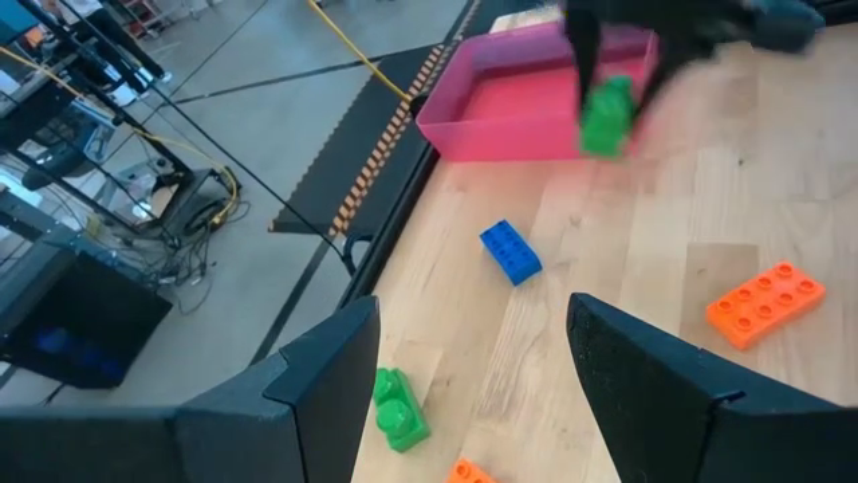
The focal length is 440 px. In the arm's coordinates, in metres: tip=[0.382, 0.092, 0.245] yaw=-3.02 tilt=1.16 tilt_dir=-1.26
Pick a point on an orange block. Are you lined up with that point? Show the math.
Orange block: pixel (782, 293)
Where the gripper would land if it went straight down: below the image
Offset right in the image ≈ 0.154 m
Offset up in the image ≈ 0.118 m
Image right, in the arm's axes = (cos(yaw), sin(yaw)) = (cos(-3.02), sin(-3.02)) = (-0.993, -0.121)
Image up, in the arm's axes = (-sin(yaw), cos(yaw)) = (0.121, -0.993)
Move = offset right × image right + offset up × image up = 0.154 × (-0.993, -0.121) + 0.118 × (0.121, -0.993) = (-0.139, -0.136) m
Target = tip + move = (0.382, 0.092) + (-0.139, -0.136) = (0.243, -0.044) m
Length of the move = √((-0.139)² + (-0.136)²) = 0.194 m
Lined up (within 0.02 m)? 0.194 ≥ 0.02, so no
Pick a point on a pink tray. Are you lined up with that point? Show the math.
Pink tray: pixel (519, 120)
Where the gripper would land if it went straight down: below the image
Offset right in the image ≈ 0.018 m
Offset up in the image ≈ 0.351 m
Image right, in the arm's axes = (cos(yaw), sin(yaw)) = (cos(-3.02), sin(-3.02)) = (-0.993, -0.121)
Image up, in the arm's axes = (-sin(yaw), cos(yaw)) = (0.121, -0.993)
Move = offset right × image right + offset up × image up = 0.018 × (-0.993, -0.121) + 0.351 × (0.121, -0.993) = (0.025, -0.351) m
Target = tip + move = (0.382, 0.092) + (0.025, -0.351) = (0.407, -0.259) m
Length of the move = √(0.025² + (-0.351)²) = 0.352 m
Lined up (within 0.02 m)? 0.352 ≥ 0.02, so no
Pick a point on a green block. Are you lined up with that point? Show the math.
Green block: pixel (400, 421)
Where the gripper would land if it went straight down: below the image
Offset right in the image ≈ -0.130 m
Offset up in the image ≈ 0.075 m
Image right, in the arm's axes = (cos(yaw), sin(yaw)) = (cos(-3.02), sin(-3.02)) = (-0.993, -0.121)
Image up, in the arm's axes = (-sin(yaw), cos(yaw)) = (0.121, -0.993)
Move = offset right × image right + offset up × image up = -0.130 × (-0.993, -0.121) + 0.075 × (0.121, -0.993) = (0.138, -0.059) m
Target = tip + move = (0.382, 0.092) + (0.138, -0.059) = (0.520, 0.033) m
Length of the move = √(0.138² + (-0.059)²) = 0.150 m
Lined up (within 0.02 m)? 0.150 ≥ 0.02, so no
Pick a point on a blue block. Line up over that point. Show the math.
Blue block: pixel (504, 243)
Where the gripper would land if it went straight down: below the image
Offset right in the image ≈ -0.027 m
Offset up in the image ≈ 0.233 m
Image right, in the arm's axes = (cos(yaw), sin(yaw)) = (cos(-3.02), sin(-3.02)) = (-0.993, -0.121)
Image up, in the arm's axes = (-sin(yaw), cos(yaw)) = (0.121, -0.993)
Move = offset right × image right + offset up × image up = -0.027 × (-0.993, -0.121) + 0.233 × (0.121, -0.993) = (0.055, -0.228) m
Target = tip + move = (0.382, 0.092) + (0.055, -0.228) = (0.437, -0.136) m
Length of the move = √(0.055² + (-0.228)²) = 0.235 m
Lined up before the move (within 0.02 m)? 0.235 ≥ 0.02, so no
